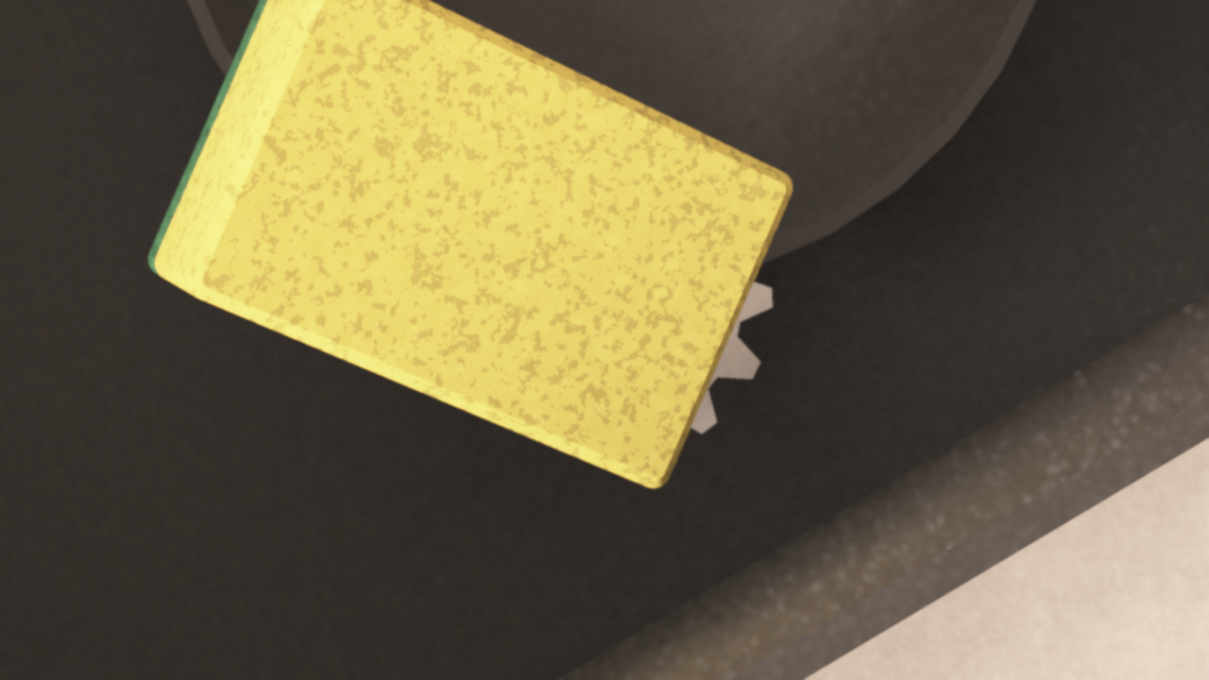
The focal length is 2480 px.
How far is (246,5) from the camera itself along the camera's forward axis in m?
0.49

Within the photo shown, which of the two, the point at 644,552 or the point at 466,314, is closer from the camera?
the point at 466,314

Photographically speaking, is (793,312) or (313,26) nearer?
(313,26)

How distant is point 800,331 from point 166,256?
0.17 m

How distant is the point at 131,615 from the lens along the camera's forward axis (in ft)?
1.73

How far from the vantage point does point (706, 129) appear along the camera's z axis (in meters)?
0.52

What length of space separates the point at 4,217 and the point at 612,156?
180mm

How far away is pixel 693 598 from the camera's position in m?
0.53

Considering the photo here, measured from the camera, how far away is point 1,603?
52.9 cm

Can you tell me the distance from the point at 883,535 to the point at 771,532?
9.8 cm

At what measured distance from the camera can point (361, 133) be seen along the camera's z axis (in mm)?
393

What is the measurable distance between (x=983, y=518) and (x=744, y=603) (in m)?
0.09

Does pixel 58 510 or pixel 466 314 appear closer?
pixel 466 314

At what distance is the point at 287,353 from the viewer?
1.741 ft

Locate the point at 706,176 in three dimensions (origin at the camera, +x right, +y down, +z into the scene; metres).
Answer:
(0.017, -0.027, 0.414)

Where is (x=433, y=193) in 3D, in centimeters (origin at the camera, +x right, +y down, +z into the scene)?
(-2.8, -2.4, 39.8)

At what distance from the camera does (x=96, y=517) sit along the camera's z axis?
1.737ft

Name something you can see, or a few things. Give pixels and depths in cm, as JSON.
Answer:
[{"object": "sponge", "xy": [473, 225], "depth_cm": 40.1}]
